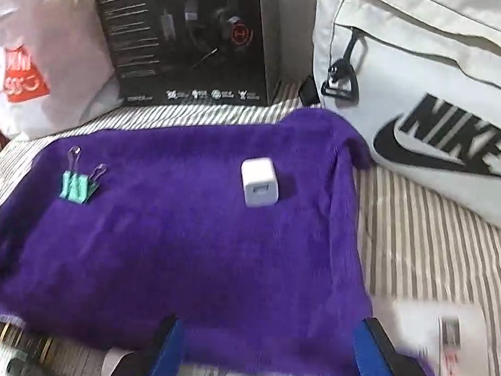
Input: Left or right: which way does the white Nike bag at column 482, row 89 travel to reach the purple towel at column 264, row 288 in this shot? Answer in JSON.
Output: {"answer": "left"}
Input: Is the white charger cube at column 258, row 173 too wide for a 1 cm grip? Answer in JSON.
Output: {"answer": true}
Input: Ignoring horizontal offset, is the purple towel at column 264, row 288 down or up from the white charger cube at column 258, row 173 in the frame? Answer in JSON.
Output: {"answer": "down"}
Input: The white charger cube at column 258, row 173 is the destination. Which way should the white Nike bag at column 482, row 89 be pushed: left or right? Answer in JSON.
Output: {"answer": "left"}
